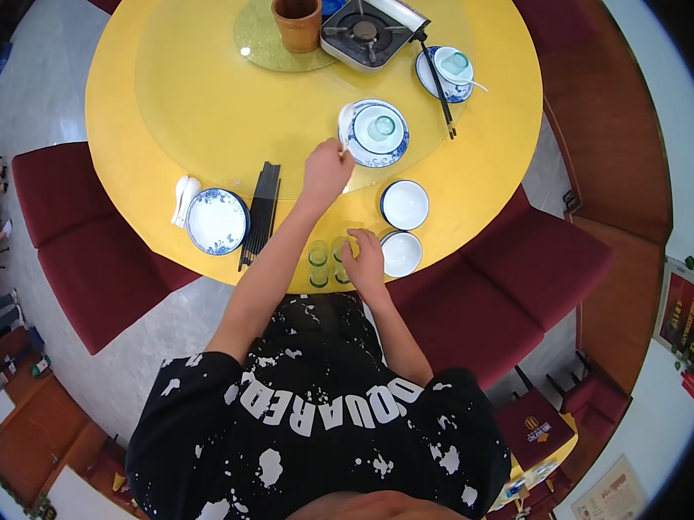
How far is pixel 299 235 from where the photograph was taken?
0.411 meters

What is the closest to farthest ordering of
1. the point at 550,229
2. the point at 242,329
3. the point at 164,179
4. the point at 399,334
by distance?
the point at 242,329 < the point at 399,334 < the point at 164,179 < the point at 550,229

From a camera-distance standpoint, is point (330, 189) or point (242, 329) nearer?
point (242, 329)

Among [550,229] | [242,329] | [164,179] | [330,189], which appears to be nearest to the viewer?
[242,329]

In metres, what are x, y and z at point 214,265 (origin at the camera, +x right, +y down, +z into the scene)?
(-0.348, 0.015, 0.649)

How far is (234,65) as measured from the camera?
505 mm

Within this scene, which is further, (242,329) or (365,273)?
(365,273)

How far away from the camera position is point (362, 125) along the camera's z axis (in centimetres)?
53.8

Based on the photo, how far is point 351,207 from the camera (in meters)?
0.635

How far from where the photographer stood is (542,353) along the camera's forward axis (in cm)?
185.6

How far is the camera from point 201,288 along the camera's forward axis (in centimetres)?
149.3

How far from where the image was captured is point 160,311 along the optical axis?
1.464 metres

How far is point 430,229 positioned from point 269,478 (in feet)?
2.056

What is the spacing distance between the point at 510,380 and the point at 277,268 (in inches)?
97.16

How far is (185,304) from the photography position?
1515 millimetres

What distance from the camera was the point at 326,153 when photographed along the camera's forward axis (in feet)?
1.387

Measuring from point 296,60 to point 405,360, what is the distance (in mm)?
702

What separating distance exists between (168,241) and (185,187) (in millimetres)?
169

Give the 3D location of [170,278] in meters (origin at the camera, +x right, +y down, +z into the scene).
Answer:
(-0.661, 0.071, 0.852)

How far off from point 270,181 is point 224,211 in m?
0.131

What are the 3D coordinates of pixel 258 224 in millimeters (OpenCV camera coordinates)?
(-213, -88, 624)

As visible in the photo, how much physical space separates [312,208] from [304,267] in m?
0.289

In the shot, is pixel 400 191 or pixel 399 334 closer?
pixel 399 334
